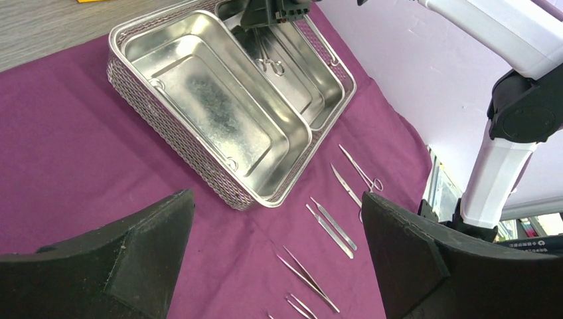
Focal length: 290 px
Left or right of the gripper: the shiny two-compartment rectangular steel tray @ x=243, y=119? left
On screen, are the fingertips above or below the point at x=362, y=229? above
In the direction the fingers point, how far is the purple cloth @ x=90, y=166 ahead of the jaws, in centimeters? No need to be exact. approx. 10 cm
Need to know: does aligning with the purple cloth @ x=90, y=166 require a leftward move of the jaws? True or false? true
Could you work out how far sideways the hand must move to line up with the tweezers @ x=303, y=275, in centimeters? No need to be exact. 3 cm to the right
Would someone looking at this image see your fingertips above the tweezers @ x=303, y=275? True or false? true
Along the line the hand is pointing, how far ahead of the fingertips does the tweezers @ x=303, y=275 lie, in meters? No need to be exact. approx. 0.05 m
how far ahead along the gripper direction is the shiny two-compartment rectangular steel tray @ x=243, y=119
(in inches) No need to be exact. approx. 9 in
